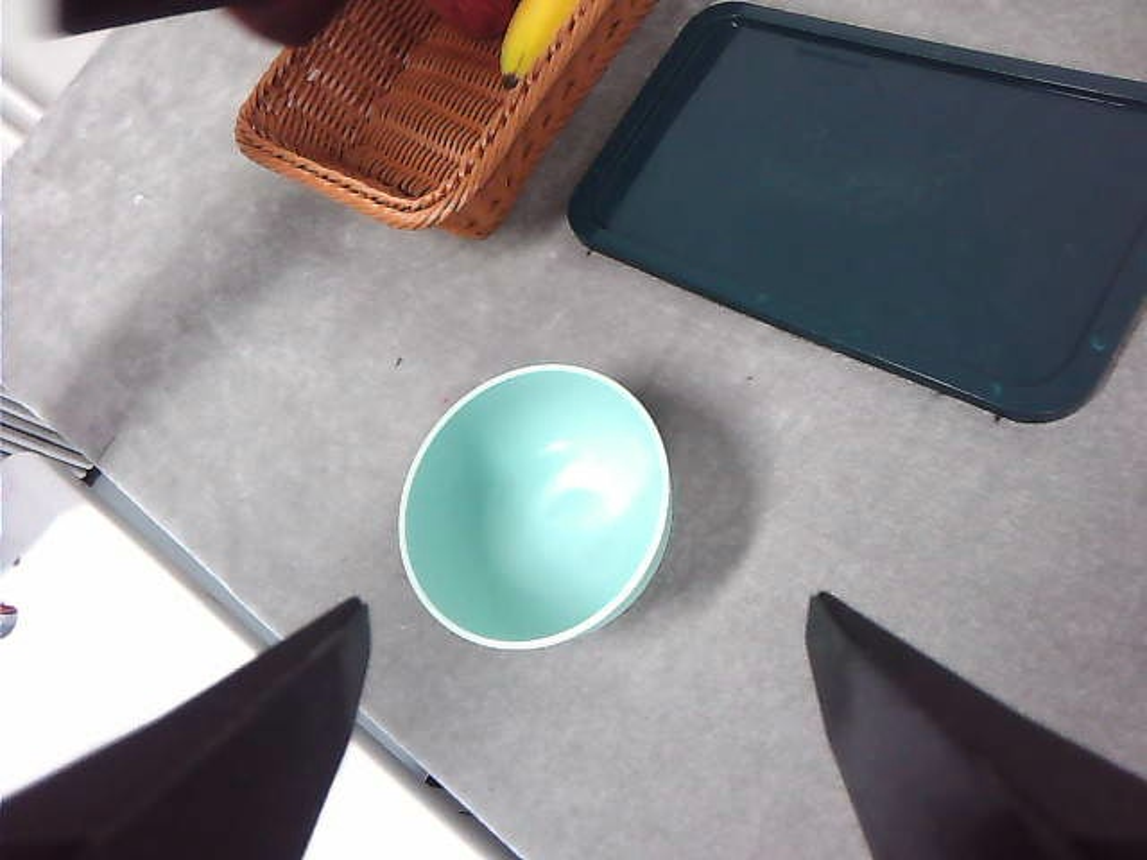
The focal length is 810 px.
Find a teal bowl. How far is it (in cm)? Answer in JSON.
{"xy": [534, 506], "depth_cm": 38.5}
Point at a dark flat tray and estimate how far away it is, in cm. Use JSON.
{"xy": [879, 197], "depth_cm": 38.0}
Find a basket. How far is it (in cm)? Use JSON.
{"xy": [422, 108], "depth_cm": 51.3}
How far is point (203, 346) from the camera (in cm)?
51.6
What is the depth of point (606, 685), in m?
0.346
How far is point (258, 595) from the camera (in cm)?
42.8
